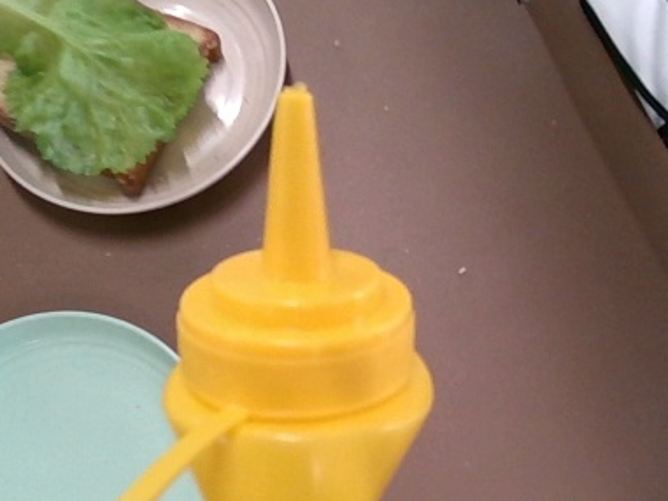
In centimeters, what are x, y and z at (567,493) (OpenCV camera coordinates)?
(13.0, 13.6, 36.4)

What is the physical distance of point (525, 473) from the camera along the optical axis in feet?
1.210

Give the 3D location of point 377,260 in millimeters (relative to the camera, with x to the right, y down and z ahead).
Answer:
(27, 7, 416)

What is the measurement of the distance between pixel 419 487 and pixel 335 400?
291 mm

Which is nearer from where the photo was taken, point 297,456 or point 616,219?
point 297,456

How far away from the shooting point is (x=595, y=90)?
0.443 meters

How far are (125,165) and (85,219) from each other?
0.162ft

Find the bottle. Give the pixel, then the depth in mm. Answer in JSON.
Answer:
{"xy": [302, 412], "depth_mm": 105}

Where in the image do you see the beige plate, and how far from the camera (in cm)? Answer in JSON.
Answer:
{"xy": [232, 42], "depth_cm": 46.2}

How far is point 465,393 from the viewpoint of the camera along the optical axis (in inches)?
15.18

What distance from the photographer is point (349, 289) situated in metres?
0.109

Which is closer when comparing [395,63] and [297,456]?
[297,456]

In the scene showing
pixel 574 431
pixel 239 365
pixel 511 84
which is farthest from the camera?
pixel 511 84

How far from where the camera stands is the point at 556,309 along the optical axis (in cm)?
39.8

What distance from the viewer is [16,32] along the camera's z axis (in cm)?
41.2

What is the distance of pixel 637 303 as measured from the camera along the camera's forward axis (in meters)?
0.396

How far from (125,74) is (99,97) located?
0.069 ft

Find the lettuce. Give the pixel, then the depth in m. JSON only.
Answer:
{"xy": [72, 53], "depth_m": 0.410}

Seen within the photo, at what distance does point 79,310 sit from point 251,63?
7.54 inches

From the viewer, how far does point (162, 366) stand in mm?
390
